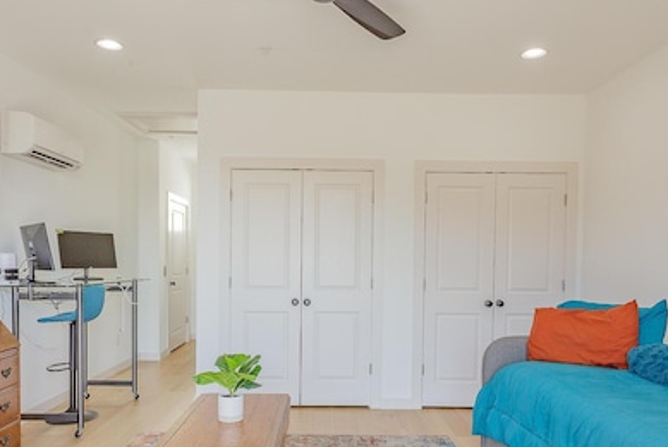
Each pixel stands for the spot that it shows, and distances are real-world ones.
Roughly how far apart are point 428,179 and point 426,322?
1183 millimetres

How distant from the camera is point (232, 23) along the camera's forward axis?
3.25 m

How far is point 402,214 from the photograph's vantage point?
14.8 feet

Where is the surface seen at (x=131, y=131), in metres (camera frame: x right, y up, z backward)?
(-2.24, 0.99, -6.11)

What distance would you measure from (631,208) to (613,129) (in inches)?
25.8

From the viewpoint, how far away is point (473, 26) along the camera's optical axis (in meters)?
3.27

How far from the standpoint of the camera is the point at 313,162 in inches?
177

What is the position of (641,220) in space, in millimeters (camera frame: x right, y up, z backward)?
(2088, 6, -3692)

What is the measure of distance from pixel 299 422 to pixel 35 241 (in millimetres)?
2267

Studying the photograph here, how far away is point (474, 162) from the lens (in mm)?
4535

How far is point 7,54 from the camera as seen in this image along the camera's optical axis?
381 centimetres

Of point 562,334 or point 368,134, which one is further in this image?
point 368,134

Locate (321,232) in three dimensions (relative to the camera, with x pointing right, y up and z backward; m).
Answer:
(-0.10, -0.09, -4.49)

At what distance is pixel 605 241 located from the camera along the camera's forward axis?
415 centimetres

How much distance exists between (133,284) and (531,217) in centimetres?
349

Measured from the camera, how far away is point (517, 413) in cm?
273

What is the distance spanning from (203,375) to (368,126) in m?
2.77

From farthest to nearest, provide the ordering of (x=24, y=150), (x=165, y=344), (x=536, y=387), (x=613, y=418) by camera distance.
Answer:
(x=165, y=344) > (x=24, y=150) > (x=536, y=387) > (x=613, y=418)

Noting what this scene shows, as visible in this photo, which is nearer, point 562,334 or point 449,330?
point 562,334

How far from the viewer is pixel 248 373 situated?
7.97ft

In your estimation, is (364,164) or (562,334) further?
(364,164)

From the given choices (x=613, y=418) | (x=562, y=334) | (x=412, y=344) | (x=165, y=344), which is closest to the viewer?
(x=613, y=418)

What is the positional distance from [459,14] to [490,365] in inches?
80.3
